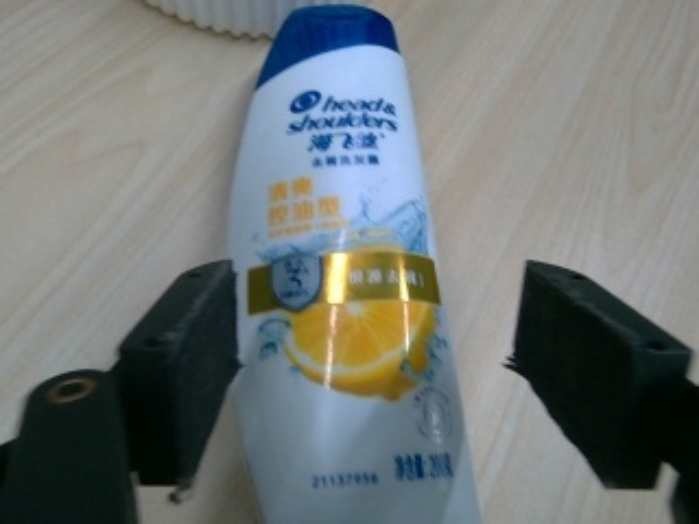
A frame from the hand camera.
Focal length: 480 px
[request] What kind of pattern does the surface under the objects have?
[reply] Light wood grain
[request] What depth would a depth sensor at the camera report for the bottle at (344, 328)? (in inches) Digits only.
[reply] 4.7
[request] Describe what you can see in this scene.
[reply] A white Head & Shoulders shampoo bottle with a blue cap and a picture of a cut lemon or orange lies on a pale wood-look surface. Two black gripper fingers are on either side of it. Part of a white object with a ribbed edge shows at the top of the view.
[request] The spot at (247, 197) and the spot at (291, 470): which is further from the camera?
[reply] spot at (247, 197)
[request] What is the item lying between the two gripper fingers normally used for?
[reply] Washing hair
